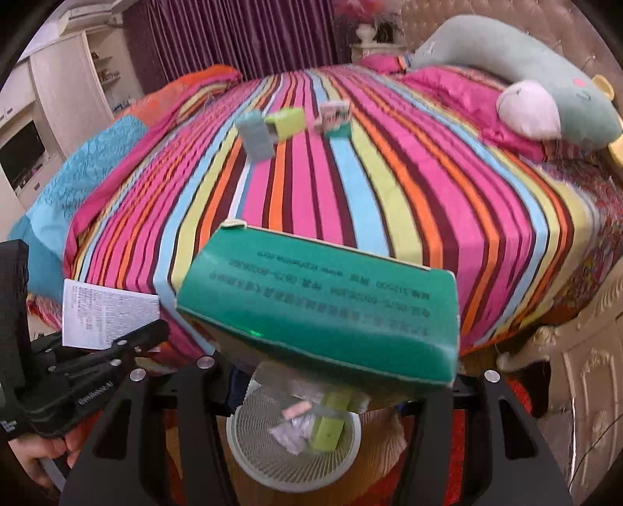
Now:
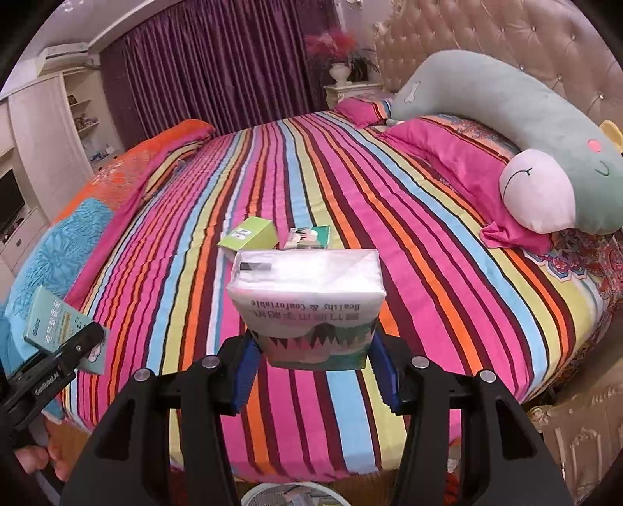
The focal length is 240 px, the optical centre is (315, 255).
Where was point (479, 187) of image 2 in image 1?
[479, 110]
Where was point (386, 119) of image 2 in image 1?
[405, 68]
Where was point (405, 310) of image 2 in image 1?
[411, 162]
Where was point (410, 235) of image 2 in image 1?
[418, 128]
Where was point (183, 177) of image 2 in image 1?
[214, 107]
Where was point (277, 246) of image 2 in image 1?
[305, 130]
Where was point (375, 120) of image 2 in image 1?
[396, 69]
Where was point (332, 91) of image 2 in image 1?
[358, 49]
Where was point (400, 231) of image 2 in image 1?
[409, 125]
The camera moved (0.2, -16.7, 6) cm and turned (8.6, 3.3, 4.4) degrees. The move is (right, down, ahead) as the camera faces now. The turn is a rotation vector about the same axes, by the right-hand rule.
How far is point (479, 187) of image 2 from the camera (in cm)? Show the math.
Match in image 1: (479, 110)
Lens distortion: too large to triangulate
Depth by eye ≈ 38.5 cm
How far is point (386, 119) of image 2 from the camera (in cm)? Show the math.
Match in image 1: (405, 68)
Lens distortion: too large to triangulate
Depth by eye ≈ 86.9 cm
